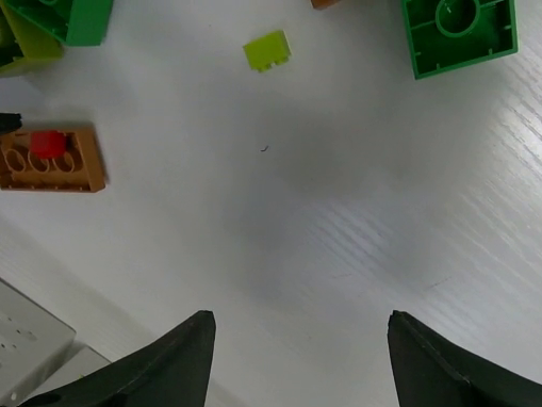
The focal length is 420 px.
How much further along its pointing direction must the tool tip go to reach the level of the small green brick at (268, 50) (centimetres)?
8.7 cm
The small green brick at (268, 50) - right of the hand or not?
no
